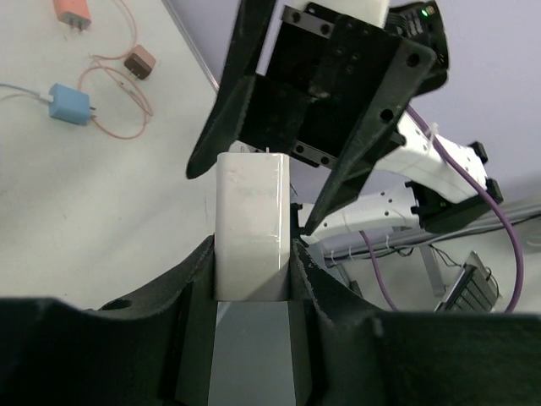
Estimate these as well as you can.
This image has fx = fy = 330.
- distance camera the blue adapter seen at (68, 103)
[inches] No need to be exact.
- Roughly 17 inches.
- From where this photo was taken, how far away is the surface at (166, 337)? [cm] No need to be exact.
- Roughly 7 centimetres.
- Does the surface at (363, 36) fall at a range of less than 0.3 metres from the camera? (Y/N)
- Y.
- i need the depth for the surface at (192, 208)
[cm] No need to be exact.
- Roughly 60 centimetres.
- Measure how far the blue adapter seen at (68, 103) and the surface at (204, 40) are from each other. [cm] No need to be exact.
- Roughly 46 centimetres.
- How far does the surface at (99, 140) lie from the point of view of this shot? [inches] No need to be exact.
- Roughly 19 inches.
